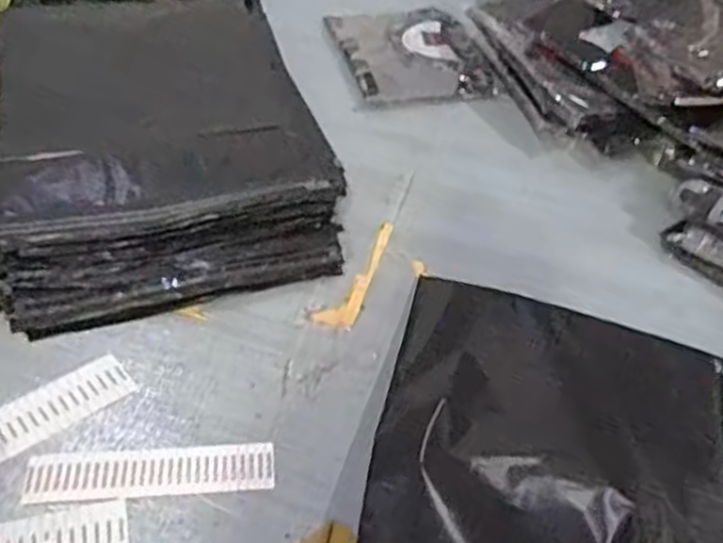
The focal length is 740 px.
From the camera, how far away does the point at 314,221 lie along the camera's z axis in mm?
682

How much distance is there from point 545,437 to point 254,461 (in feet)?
0.69

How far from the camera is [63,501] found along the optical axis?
508 millimetres

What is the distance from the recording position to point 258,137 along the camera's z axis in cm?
76.3

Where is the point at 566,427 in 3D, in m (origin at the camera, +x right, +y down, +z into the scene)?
(0.148, 0.112, 0.533)

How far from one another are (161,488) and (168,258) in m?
0.21

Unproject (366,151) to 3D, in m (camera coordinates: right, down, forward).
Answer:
(0.006, -0.134, 0.829)

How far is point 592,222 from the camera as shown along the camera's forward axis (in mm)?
768

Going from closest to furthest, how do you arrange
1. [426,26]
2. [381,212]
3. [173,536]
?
1. [173,536]
2. [381,212]
3. [426,26]

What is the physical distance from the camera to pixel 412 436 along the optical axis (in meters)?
0.53

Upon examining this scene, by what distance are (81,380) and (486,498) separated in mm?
326

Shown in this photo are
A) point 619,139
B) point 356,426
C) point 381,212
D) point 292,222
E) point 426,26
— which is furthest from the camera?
point 426,26

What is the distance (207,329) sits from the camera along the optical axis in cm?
62.7

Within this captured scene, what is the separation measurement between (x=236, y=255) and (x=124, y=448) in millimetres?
196

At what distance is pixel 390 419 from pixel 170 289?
228 mm

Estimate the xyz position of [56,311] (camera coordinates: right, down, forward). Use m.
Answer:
(-0.255, 0.033, 0.616)

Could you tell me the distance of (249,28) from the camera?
942 mm

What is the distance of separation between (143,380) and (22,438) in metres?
0.10

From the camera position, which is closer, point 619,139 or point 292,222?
point 292,222

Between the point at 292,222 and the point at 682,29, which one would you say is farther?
the point at 682,29

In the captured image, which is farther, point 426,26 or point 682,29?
point 426,26

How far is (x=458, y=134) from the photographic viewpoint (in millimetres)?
855

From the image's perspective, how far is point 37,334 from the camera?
613 millimetres
